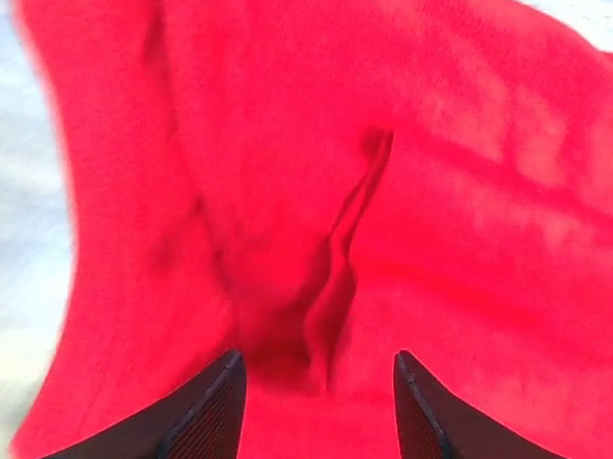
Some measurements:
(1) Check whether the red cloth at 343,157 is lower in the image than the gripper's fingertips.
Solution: No
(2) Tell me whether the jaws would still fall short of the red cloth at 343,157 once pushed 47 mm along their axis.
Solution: Yes
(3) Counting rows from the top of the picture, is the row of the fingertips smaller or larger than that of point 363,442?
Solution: Smaller
